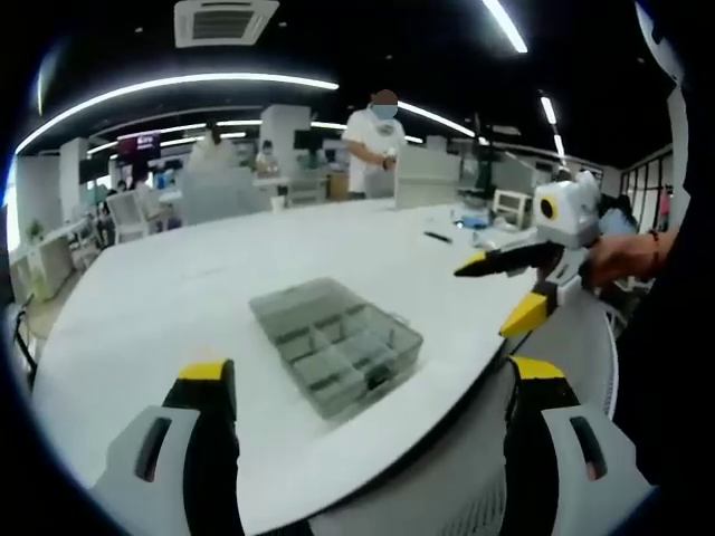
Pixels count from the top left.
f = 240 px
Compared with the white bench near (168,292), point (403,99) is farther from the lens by one hundred forty-five inches.
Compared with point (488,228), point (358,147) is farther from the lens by sixteen inches.
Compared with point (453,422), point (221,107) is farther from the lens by one hundred twenty-four inches.
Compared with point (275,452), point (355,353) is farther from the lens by six inches.
